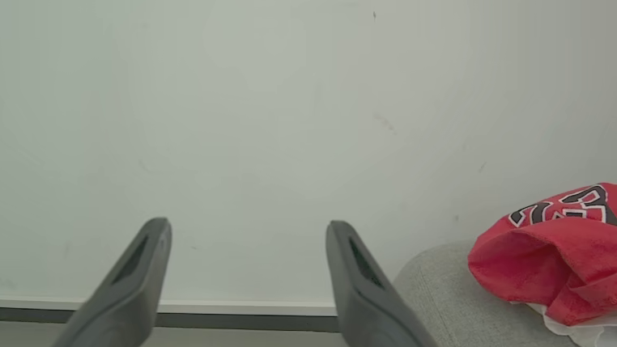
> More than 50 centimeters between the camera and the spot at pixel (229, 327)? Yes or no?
Yes
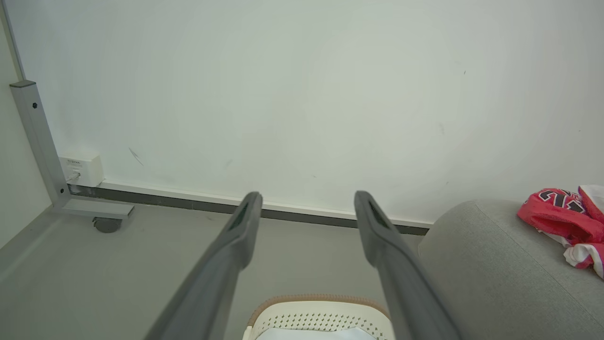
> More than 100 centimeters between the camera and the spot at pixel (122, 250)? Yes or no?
No
